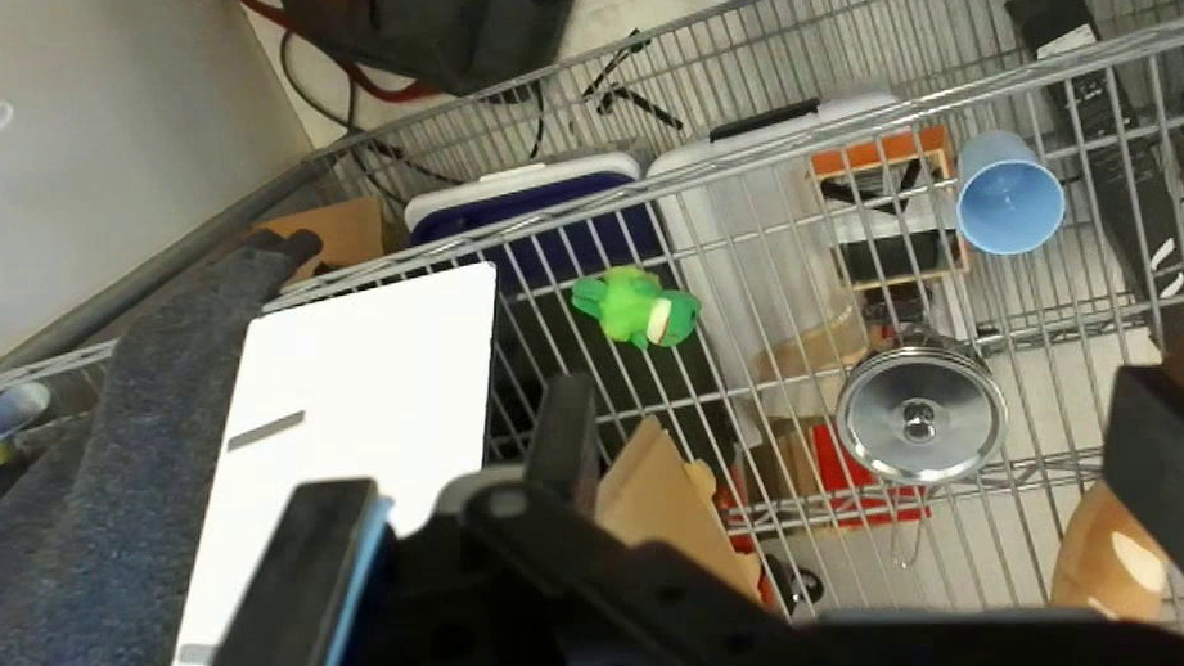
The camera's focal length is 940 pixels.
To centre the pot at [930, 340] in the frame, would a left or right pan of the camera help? Right
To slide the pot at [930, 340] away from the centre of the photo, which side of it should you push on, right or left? Left
